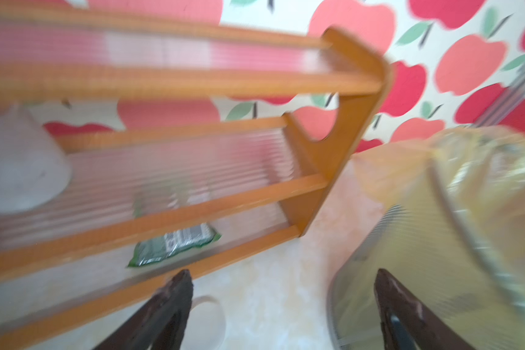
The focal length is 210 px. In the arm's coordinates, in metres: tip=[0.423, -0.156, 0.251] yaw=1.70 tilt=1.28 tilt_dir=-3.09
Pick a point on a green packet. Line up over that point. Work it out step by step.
Green packet: at (152, 251)
Spot straight below the gripper: (240, 348)
Offset right in the picture ≈ -0.138 m
Offset up in the picture ≈ 0.093 m
Picture right, in the arm's axes = (cos(yaw), sin(yaw)) = (cos(1.70), sin(1.70)) = (-0.129, 0.992)
Picture up, in the arm's axes = (-sin(yaw), cos(yaw)) = (-0.992, -0.129)
Move = offset right · picture right + offset up · picture up = -0.138 · (-0.129, 0.992) + 0.093 · (-0.992, -0.129) = (-0.074, -0.149) m
New position = tip + move = (0.423, -0.156) + (-0.074, -0.149) = (0.349, -0.305) m
Length of the move = √((-0.074)² + (-0.149)²) = 0.166 m
Lined up before the move (within 0.02 m)? 0.166 ≥ 0.02, so no
